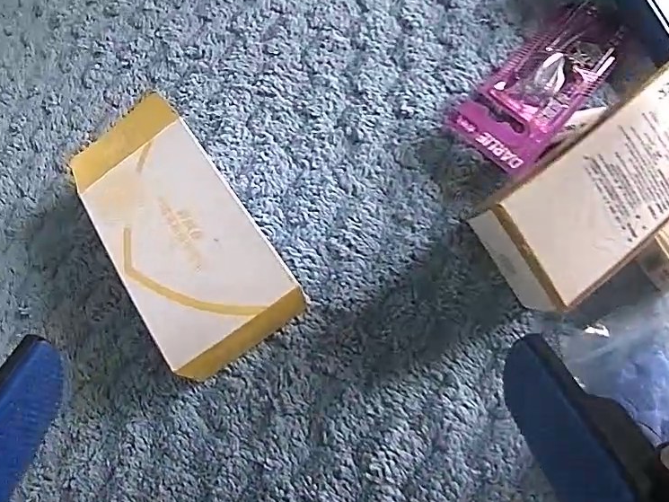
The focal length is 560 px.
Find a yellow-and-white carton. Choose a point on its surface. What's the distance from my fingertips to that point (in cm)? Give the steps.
Where the fingertips would meet: at (283, 341), depth: about 13.1 cm
Yellow-and-white carton: at (188, 233), depth: about 22.5 cm
Forward = object depth - fingertip depth = 22.5 - 13.1 = 9.4 cm
Right of the fingertips: about -3.9 cm
Down from the fingertips: about -2.0 cm
Distance = sqrt(forward^2 + right^2 + down^2) = sqrt(9.4^2 + (-3.9)^2 + (-2.0)^2) = 10.4 cm
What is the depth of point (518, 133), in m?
0.232
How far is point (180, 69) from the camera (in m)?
0.304
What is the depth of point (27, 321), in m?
0.264
